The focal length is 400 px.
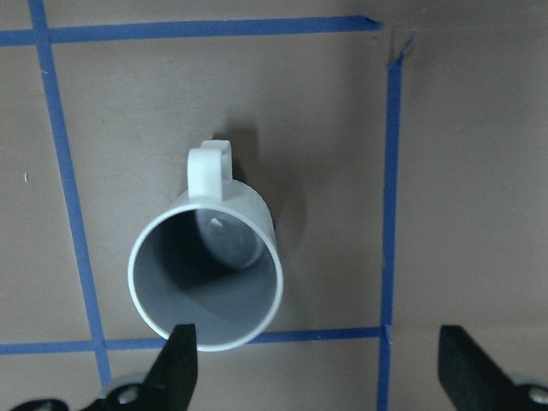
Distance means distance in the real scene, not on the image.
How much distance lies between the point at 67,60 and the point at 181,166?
103 mm

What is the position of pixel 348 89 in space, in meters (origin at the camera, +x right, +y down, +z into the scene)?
(0.047, -0.081, 0.281)

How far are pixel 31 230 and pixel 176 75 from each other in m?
0.163

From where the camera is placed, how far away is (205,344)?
226 millimetres

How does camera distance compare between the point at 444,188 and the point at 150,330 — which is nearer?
the point at 444,188

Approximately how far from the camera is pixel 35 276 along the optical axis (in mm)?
313

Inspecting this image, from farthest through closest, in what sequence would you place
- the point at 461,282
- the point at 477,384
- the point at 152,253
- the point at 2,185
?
the point at 461,282 → the point at 2,185 → the point at 152,253 → the point at 477,384

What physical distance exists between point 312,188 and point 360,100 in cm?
7.2

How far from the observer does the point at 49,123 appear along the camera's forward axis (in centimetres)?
28.1

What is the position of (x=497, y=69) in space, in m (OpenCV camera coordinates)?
(0.152, -0.095, 0.280)

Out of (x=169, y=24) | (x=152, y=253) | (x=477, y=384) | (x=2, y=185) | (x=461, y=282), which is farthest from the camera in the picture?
(x=461, y=282)

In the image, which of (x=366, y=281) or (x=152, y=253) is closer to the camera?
(x=152, y=253)

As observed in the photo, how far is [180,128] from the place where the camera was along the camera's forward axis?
285mm

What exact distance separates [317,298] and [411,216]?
10.0cm

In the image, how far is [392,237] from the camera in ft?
1.028

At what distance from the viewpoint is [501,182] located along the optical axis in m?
0.304

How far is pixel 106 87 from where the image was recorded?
27.5 centimetres

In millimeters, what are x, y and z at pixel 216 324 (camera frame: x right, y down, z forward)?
(-40, 74, 245)

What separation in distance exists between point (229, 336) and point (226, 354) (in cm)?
11.9

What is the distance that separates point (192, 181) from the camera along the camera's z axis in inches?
8.27

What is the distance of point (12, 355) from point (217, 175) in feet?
0.877

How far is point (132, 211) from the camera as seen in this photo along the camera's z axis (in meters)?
0.301

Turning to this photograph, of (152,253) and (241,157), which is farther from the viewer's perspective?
(241,157)
